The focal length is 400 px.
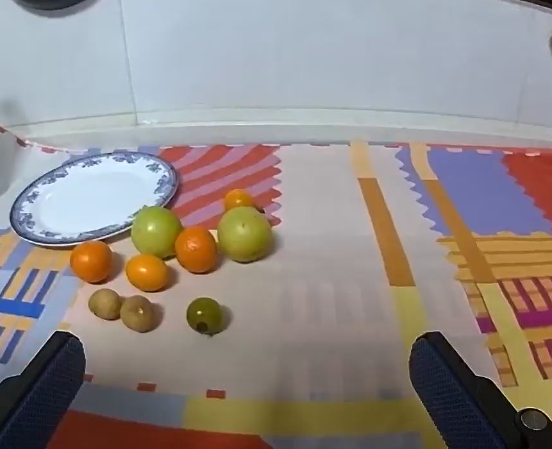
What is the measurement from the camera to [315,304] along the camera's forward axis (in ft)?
1.05

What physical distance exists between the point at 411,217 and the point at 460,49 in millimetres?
263

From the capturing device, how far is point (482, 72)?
48.7 cm

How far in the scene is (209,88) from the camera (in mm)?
522

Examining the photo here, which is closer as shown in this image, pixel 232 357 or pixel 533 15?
pixel 232 357

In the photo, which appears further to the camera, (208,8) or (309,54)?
(309,54)

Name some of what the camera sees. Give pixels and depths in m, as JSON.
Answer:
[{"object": "small dark green fruit", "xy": [204, 315], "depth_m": 0.285}]

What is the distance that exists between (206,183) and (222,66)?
0.17 meters

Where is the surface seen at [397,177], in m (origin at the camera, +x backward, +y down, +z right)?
(-0.499, -0.061, 0.160)

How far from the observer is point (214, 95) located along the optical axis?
52.8cm

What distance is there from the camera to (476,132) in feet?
1.74

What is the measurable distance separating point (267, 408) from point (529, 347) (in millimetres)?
220

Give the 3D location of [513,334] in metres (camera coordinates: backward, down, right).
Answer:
(-0.282, 0.093, 0.203)

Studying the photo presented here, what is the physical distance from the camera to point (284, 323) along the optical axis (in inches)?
12.01

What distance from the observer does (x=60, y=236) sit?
1.239 feet

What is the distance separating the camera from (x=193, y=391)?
0.25m

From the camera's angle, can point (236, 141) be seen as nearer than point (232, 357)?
No

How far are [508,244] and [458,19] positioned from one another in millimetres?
305
